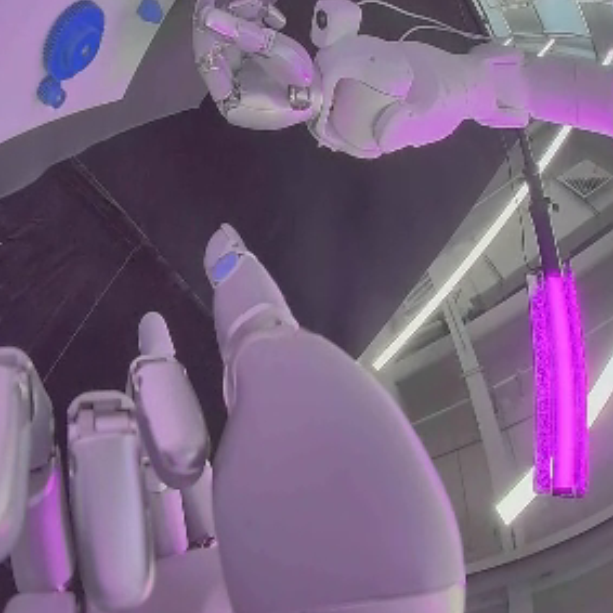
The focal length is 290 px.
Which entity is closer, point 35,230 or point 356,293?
point 35,230

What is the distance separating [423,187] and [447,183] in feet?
0.507

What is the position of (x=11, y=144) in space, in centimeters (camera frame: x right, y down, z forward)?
(-24.8, -13.6, 16.2)

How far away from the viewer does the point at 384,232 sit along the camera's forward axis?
4.091 feet

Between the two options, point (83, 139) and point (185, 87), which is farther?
point (185, 87)

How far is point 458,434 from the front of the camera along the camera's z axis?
269.6 cm

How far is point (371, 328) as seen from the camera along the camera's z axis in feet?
4.637

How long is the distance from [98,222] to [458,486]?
310.8 centimetres

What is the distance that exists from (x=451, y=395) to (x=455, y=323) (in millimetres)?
577

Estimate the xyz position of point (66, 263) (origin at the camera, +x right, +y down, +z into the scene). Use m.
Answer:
(-0.598, -0.117, 0.579)

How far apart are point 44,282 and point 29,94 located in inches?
22.44

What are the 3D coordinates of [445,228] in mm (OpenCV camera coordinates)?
(679, -316, 1379)

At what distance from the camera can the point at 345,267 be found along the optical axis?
4.054ft

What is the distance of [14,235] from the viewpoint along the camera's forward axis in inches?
18.11

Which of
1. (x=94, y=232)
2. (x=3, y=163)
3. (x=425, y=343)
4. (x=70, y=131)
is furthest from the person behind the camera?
(x=425, y=343)

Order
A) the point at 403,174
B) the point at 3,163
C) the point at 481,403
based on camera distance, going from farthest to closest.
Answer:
1. the point at 481,403
2. the point at 403,174
3. the point at 3,163

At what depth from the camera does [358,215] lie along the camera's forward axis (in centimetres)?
116.8

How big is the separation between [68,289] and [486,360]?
328.7 cm

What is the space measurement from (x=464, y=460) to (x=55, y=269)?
10.536ft

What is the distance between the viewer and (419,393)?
3.016 meters

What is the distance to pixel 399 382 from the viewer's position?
314.9cm

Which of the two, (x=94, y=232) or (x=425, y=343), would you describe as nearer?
(x=94, y=232)

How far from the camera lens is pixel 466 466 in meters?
2.481
